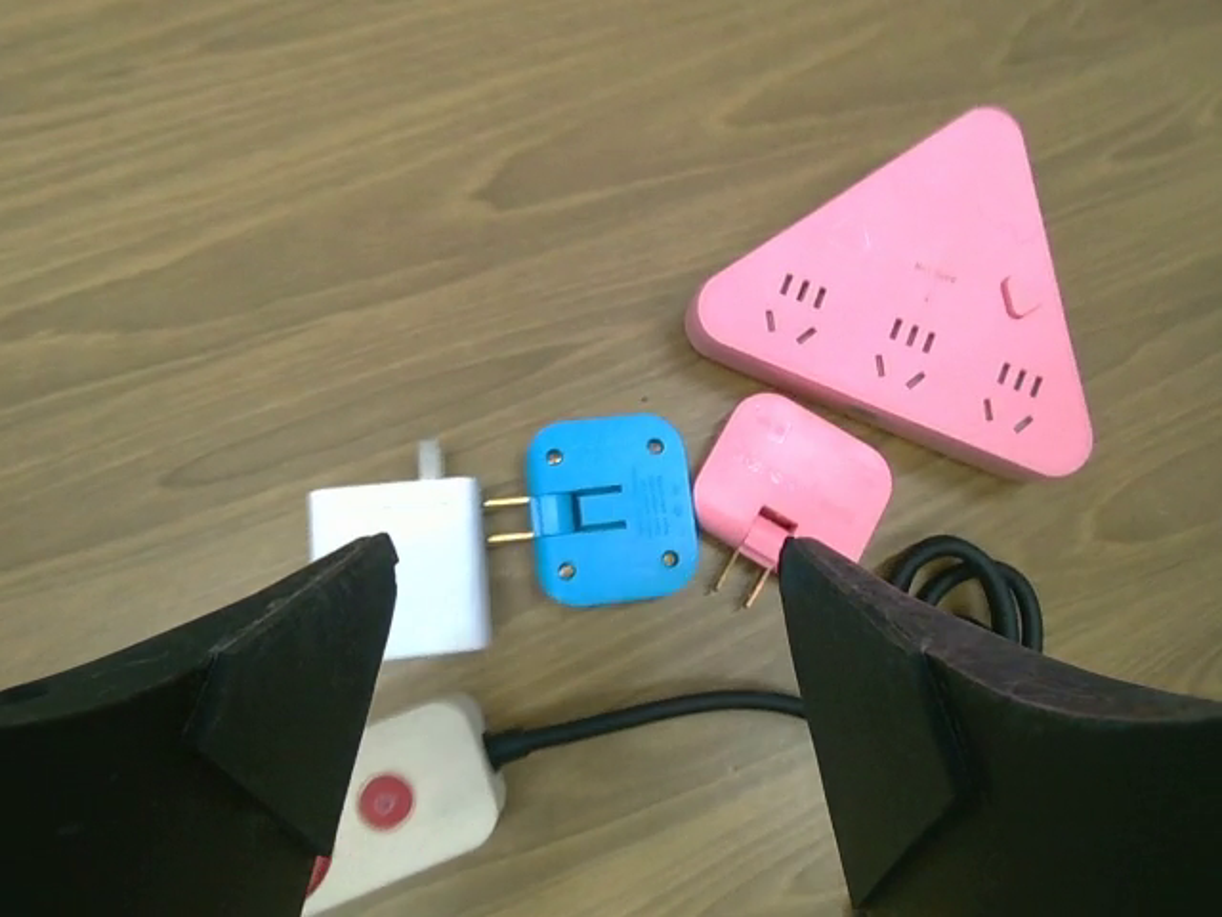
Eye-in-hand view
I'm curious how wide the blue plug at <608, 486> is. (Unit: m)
about 0.06 meters
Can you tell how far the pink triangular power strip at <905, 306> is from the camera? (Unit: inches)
about 10 inches
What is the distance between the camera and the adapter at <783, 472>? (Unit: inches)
about 10 inches
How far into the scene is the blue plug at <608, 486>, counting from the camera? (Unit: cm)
about 26 centimeters
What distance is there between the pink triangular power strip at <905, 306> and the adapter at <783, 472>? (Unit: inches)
about 3 inches
